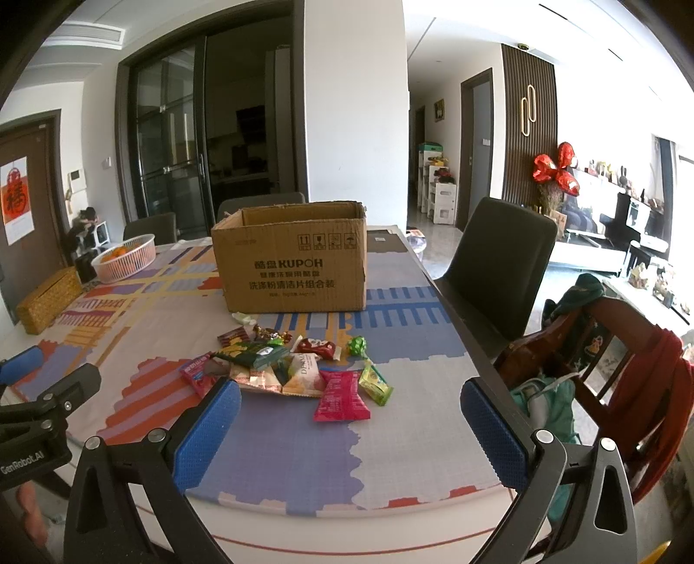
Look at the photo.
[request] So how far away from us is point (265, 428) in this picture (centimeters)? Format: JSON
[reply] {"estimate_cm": 24.3}
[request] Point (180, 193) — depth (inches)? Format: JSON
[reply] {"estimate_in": 61.8}
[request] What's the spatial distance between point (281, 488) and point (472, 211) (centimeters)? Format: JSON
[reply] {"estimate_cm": 378.5}
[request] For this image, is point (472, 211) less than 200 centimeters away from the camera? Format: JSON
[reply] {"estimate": false}
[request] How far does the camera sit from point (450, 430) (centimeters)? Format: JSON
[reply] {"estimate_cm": 23.4}
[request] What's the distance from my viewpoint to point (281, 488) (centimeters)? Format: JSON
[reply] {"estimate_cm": 18.5}
